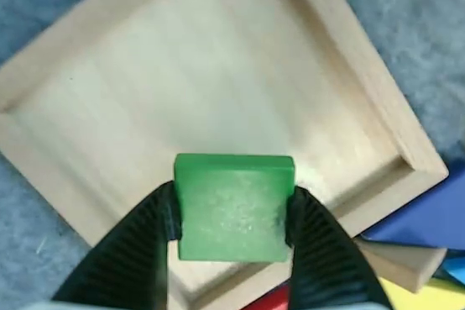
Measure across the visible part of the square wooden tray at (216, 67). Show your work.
True span ≈ 12.0 cm
Opposite edges: (59, 211), (357, 21)
Span in the image = √((357 − 59)² + (211 − 21)²) = 353 px
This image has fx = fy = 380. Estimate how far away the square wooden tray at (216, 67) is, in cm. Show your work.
Distance from the camera = focal length × true span / span in the image = 380 × 12.0 / 353 = 12.9 cm
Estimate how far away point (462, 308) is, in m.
0.154
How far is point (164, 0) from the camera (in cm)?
12.3
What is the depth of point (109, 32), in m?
0.122
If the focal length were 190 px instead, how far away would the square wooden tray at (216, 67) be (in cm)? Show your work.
Distance from the camera = focal length × true span / span in the image = 190 × 12.0 / 353 = 6.5 cm
